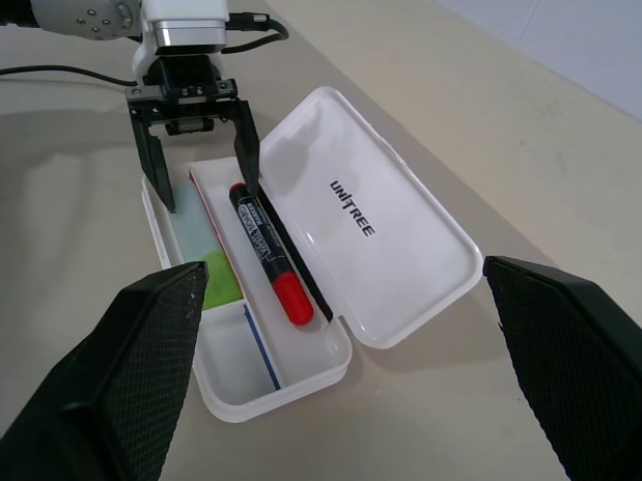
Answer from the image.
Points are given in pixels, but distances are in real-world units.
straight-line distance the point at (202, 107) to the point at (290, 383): 20.5 cm
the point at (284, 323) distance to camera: 25.7 cm
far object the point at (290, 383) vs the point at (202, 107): The point at (202, 107)
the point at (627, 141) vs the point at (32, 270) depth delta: 28.7 cm
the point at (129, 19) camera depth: 28.1 cm
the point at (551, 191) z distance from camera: 42.9 cm
